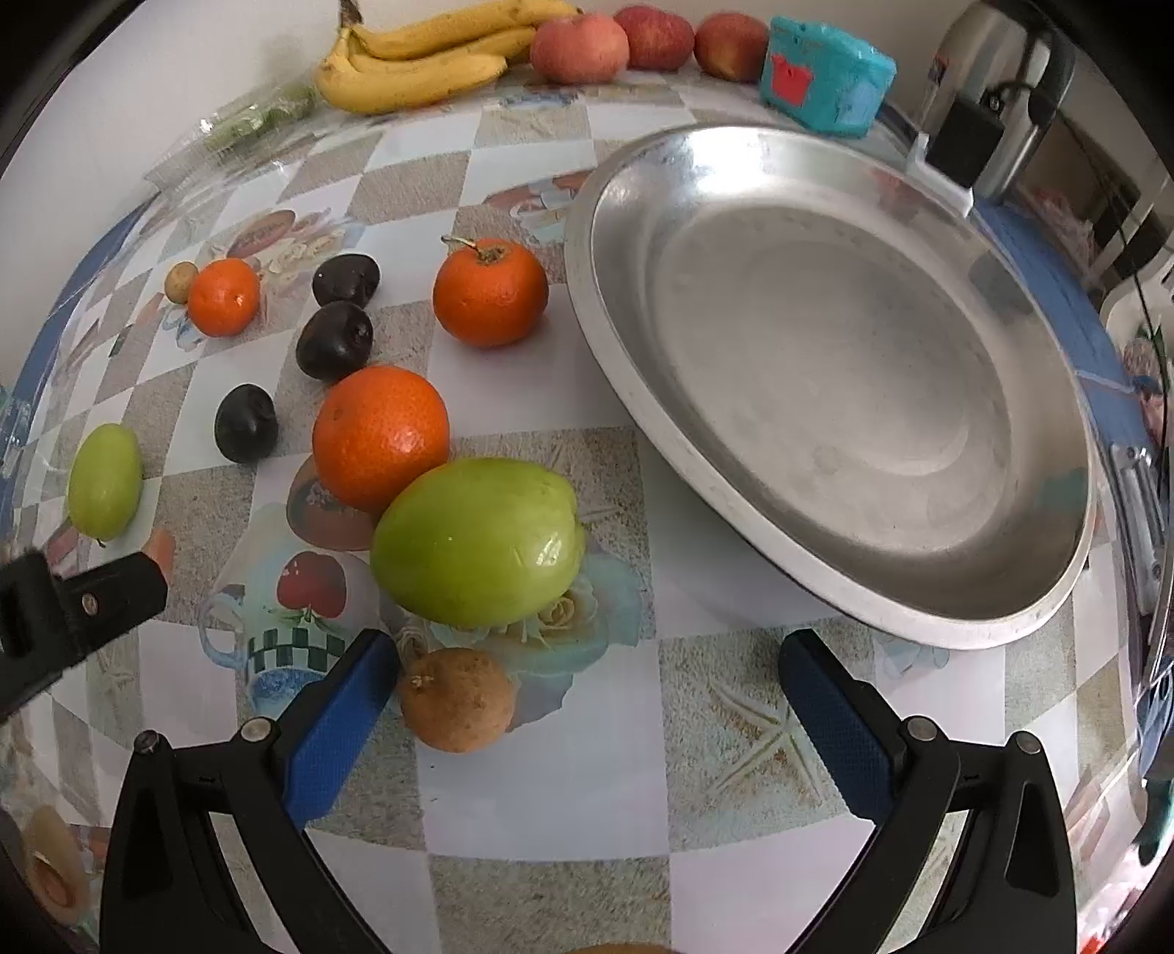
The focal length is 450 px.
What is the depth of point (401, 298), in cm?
15.3
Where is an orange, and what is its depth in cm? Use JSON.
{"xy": [380, 438], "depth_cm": 9.9}
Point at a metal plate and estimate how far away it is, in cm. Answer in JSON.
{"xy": [843, 382], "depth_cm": 13.8}
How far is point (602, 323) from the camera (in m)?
0.105
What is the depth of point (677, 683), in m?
0.109
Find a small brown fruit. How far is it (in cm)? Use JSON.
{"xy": [456, 700], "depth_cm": 8.9}
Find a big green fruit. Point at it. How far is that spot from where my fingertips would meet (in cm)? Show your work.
Where the fingertips would meet: pixel (588, 628), depth ≈ 12.9 cm
Big green fruit: pixel (478, 541), depth ≈ 8.8 cm
Ahead = object depth − fingertip depth = 8.8 − 12.9 = -4.1 cm
Right of the fingertips ≈ -2.2 cm
Down from the fingertips ≈ -2.9 cm
Total distance = √(ahead² + right² + down²) = √((-4.1)² + (-2.2)² + (-2.9)²) = 5.5 cm
